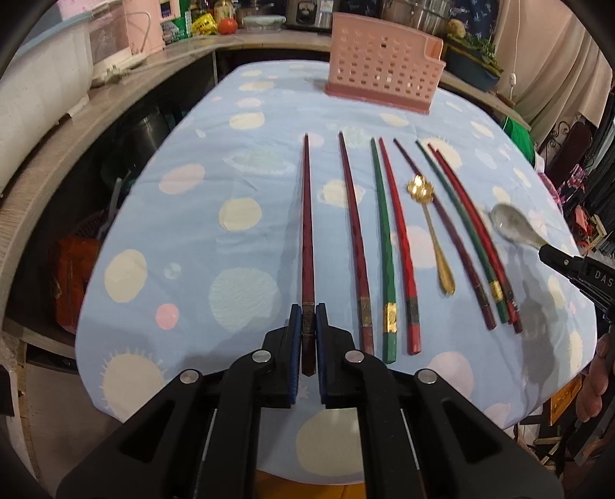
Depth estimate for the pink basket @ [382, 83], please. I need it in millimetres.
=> 289
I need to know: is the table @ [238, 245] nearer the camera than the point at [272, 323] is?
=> No.
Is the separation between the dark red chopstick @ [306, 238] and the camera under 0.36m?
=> Yes.
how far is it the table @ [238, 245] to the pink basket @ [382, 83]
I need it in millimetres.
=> 328
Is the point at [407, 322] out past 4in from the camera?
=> Yes.
